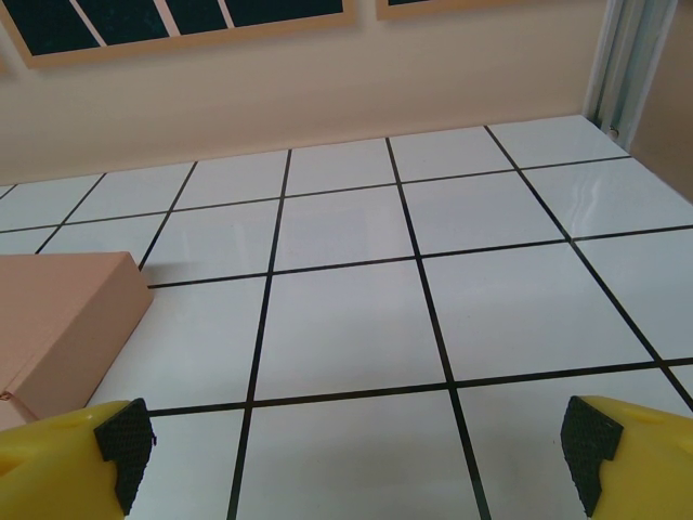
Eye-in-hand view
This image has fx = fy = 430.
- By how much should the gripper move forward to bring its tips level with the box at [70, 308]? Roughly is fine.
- That'd be 121 mm.
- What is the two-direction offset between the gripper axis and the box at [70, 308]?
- The gripper should go 148 mm left and 48 mm down.
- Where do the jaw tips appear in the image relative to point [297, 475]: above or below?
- In the image, the jaw tips are above point [297, 475].
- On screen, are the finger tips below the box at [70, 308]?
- Yes.
